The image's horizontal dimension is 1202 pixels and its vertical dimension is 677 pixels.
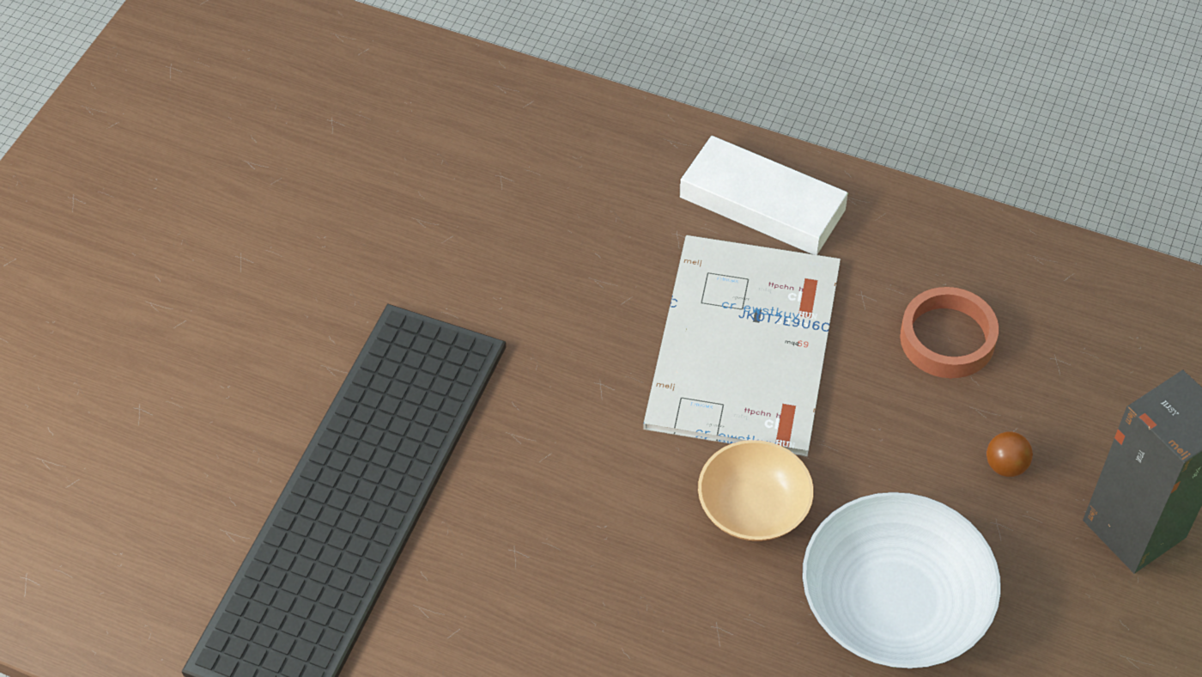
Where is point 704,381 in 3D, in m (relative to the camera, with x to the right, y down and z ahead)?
(0.101, 0.042, 1.915)

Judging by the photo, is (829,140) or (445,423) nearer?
(445,423)

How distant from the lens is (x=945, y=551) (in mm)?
1799

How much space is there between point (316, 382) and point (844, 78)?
4.839ft

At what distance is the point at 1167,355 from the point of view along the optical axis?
6.364 feet

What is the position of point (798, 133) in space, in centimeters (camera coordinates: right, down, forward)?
(31.2, -32.4, 309.3)

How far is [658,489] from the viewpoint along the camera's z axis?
185.8cm

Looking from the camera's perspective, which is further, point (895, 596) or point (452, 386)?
point (452, 386)

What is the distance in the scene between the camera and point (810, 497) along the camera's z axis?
1.81m

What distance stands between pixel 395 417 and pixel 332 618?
0.717ft

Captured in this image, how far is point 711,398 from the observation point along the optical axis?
190.3 centimetres

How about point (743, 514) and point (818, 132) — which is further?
point (818, 132)

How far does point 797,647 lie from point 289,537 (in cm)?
47.8

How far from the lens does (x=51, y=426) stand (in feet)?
6.25

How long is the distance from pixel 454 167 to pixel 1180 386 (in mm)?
803

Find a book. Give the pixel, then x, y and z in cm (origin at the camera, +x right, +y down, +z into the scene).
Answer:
(743, 344), at (14.2, 0.6, 193.9)

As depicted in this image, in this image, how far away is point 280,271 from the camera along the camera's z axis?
2011 mm

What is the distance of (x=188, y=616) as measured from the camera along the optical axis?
178.6cm
